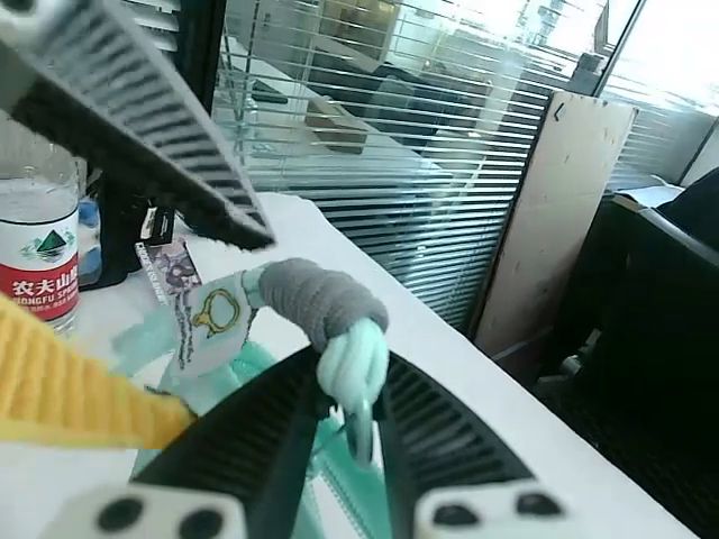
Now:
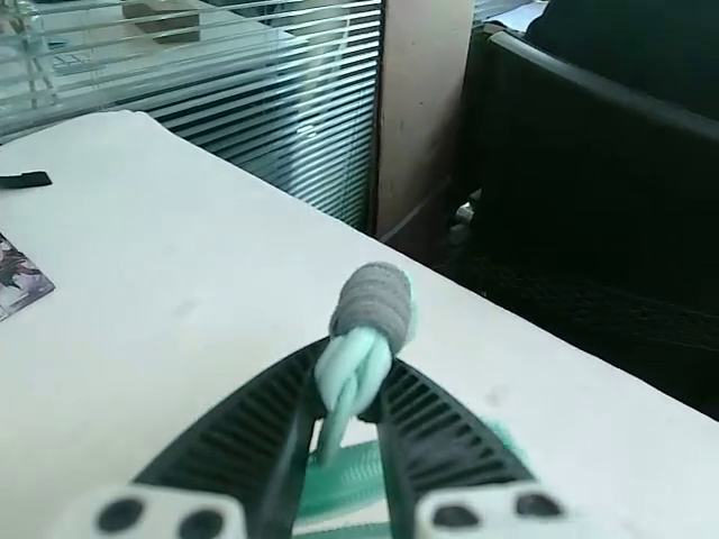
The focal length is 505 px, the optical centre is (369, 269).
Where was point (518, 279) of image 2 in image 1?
[620, 442]
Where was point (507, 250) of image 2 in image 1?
[613, 410]
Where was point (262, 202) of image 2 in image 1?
[393, 298]
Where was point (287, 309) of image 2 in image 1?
hidden
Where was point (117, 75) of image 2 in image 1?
[295, 168]
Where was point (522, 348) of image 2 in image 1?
[629, 508]
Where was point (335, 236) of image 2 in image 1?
[453, 345]
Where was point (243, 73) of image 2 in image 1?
[391, 189]
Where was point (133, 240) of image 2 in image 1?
hidden
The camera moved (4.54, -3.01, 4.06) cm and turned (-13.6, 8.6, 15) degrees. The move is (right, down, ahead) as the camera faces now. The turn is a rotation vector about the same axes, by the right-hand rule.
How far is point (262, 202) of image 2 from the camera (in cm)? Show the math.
Same point in image 1: (393, 298)
Lens distortion: small
With the camera's turn undone = (393, 298) rotated by (13.6, -8.6, -15) degrees = (308, 181)
Parallax in x = 308 - 262 = 46 px
Pixels from centre = 308 - 369 = -61 px
Depth = (focal length × move right - pixels from centre × move ahead) / parallax = (505 × 4.54 - (-61) × 4.06) / 46 = (2292.7 - (-247.66)) / 46 = 2540.36 / 46 = 55.2 cm
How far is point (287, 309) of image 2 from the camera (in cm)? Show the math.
Same point in image 1: hidden, so can't triangulate
Depth by eye ≈ 43.5 cm
